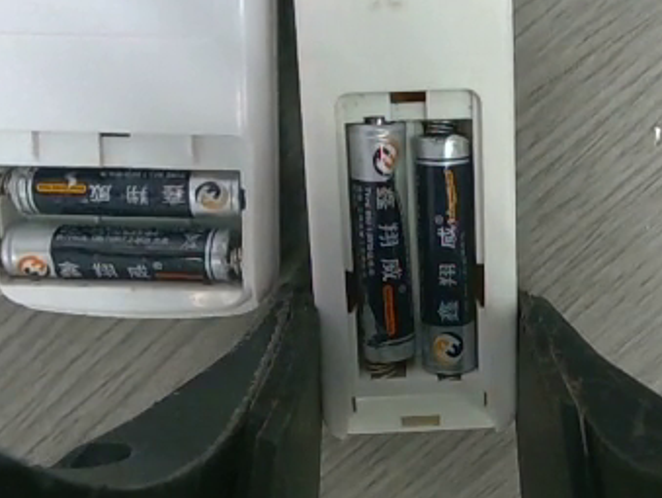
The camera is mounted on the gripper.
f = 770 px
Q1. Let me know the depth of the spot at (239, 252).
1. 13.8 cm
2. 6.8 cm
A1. 1

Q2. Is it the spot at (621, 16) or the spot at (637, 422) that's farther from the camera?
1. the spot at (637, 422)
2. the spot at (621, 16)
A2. 2

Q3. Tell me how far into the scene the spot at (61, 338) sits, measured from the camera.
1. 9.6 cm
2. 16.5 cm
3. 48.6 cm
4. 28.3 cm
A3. 2

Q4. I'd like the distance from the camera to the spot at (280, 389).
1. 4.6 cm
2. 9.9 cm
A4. 2

